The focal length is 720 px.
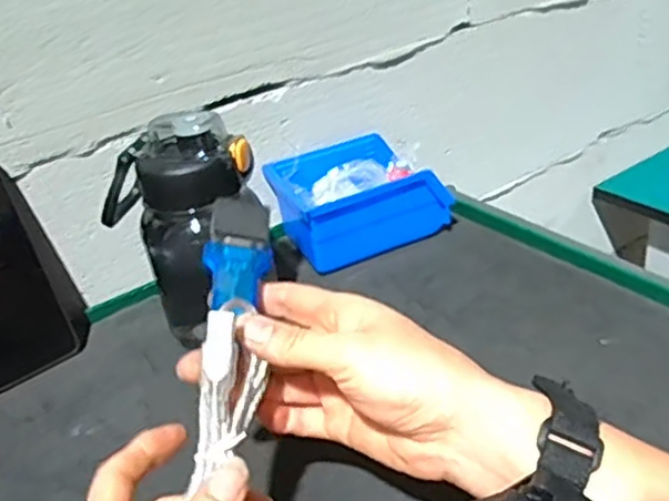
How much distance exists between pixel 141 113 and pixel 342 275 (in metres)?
0.21

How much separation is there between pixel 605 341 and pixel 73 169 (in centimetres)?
41.5

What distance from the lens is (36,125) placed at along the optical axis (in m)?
0.54

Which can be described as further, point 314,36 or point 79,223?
point 314,36

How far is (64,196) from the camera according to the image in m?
0.57

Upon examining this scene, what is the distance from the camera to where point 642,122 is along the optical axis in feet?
3.21

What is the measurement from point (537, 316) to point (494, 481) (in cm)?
24.0

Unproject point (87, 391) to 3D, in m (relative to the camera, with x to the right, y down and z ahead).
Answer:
(-0.178, 0.102, 0.529)

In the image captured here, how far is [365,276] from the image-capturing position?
614 mm

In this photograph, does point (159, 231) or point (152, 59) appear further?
point (152, 59)

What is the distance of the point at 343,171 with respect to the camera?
0.64 meters

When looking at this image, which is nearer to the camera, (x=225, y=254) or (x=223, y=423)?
(x=223, y=423)

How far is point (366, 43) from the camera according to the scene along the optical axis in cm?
67.8

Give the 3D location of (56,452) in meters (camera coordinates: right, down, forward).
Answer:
(-0.181, 0.132, 0.479)

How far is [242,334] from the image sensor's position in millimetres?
343

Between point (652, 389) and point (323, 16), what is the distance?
0.42 metres

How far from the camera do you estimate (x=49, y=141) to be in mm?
546

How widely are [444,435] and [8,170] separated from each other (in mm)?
383

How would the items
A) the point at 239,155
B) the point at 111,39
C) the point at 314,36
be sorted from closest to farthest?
the point at 239,155
the point at 111,39
the point at 314,36

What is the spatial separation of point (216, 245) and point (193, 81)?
9.69 inches

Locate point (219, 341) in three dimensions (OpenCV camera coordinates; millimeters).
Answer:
(-52, 42, 329)

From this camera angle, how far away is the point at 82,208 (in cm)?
57.8

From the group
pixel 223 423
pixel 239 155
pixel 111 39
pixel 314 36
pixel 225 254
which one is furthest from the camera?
pixel 314 36
